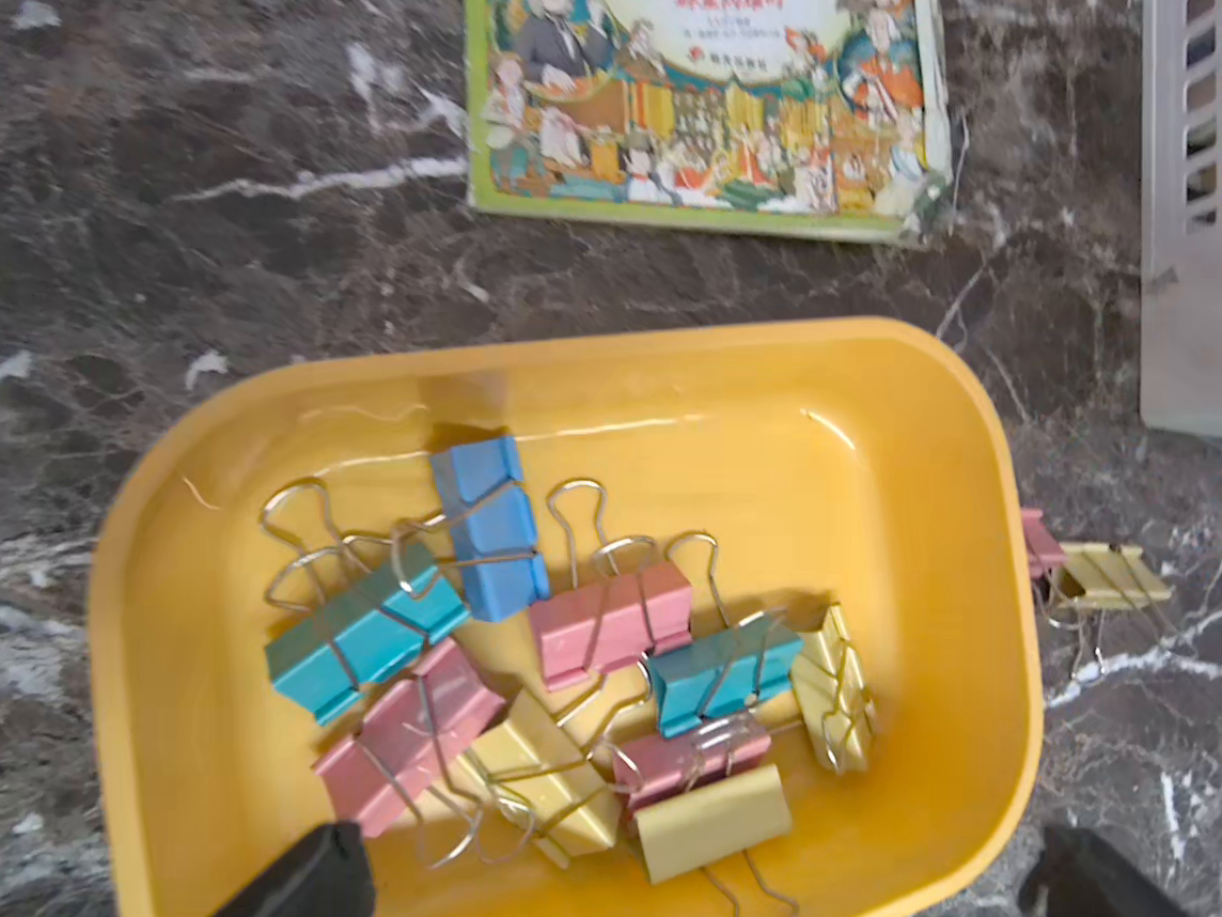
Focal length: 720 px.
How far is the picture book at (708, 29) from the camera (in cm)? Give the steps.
Real span ≈ 18.1 cm
Edge pixels: (468, 29), (939, 29)
Span in the image = 939 - 468 = 471 px
Depth = focal length · real span / span in the image = 720 · 18.1 / 471 = 27.7 cm
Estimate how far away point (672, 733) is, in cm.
23.8
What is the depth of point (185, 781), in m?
0.166
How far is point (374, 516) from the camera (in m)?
0.222
